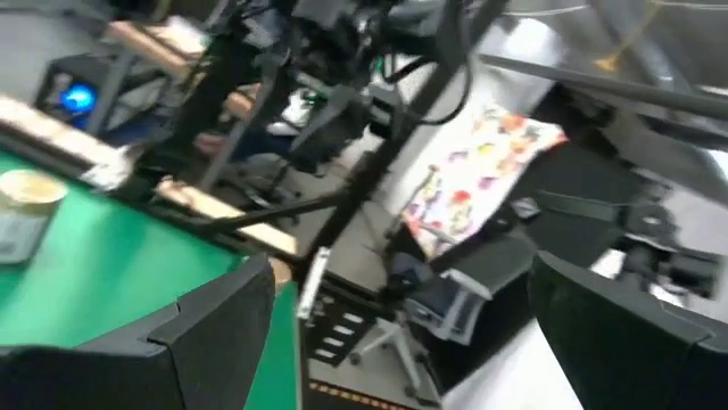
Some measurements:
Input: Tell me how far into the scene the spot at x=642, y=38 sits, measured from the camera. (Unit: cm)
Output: 358 centimetres
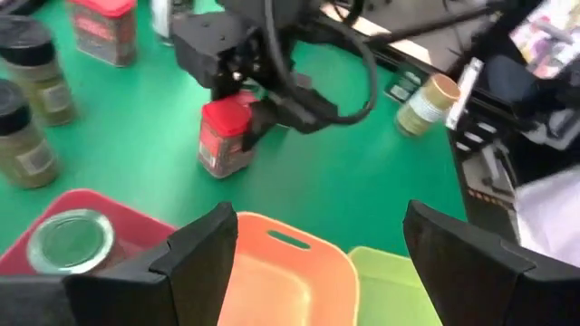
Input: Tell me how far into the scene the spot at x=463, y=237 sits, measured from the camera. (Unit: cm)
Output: 7 centimetres
